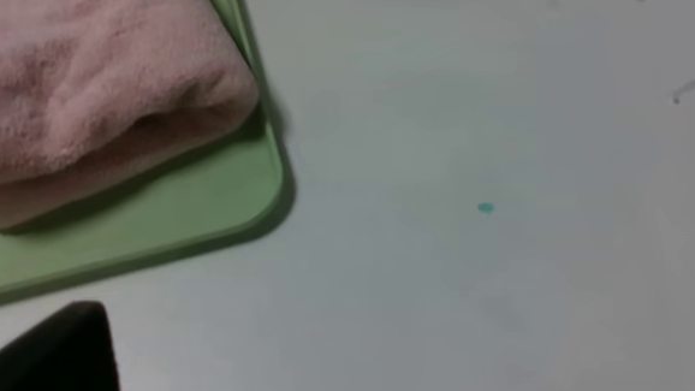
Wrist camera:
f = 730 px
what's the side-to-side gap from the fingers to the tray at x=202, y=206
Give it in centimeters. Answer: left by 9.8 centimeters
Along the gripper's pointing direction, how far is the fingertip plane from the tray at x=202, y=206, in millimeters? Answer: 237 millimeters
